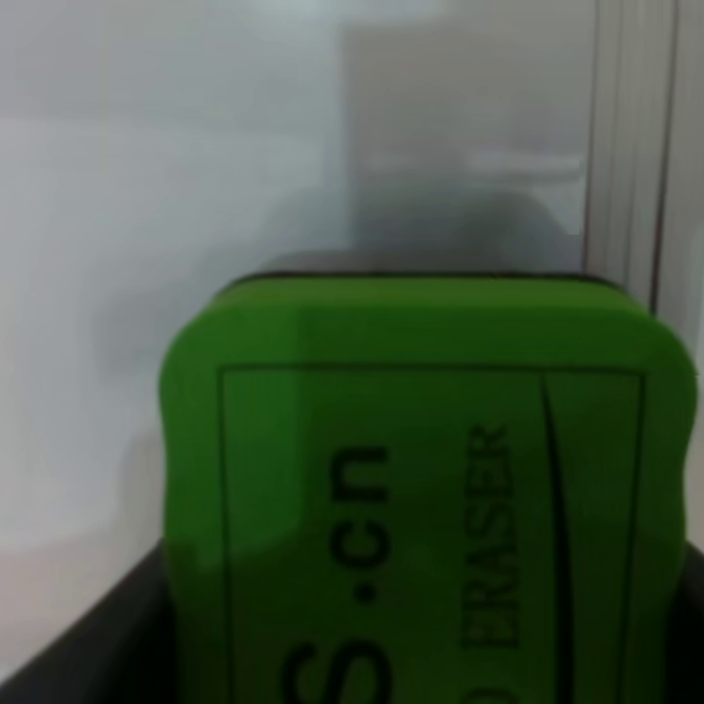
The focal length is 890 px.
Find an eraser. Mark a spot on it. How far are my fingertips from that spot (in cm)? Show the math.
Where the fingertips would meet: pixel (413, 576), depth ≈ 12.0 cm
Eraser: pixel (427, 493), depth ≈ 9.4 cm
Forward = object depth − fingertip depth = 9.4 − 12.0 = -2.6 cm
Right of the fingertips ≈ 0.1 cm
Down from the fingertips ≈ -1.5 cm
Straight-line distance = √(forward² + right² + down²) = √((-2.6)² + 0.1² + (-1.5)²) = 3.0 cm
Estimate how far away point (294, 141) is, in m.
0.136
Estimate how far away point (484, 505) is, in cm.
9.4
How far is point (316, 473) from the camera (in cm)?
9.3
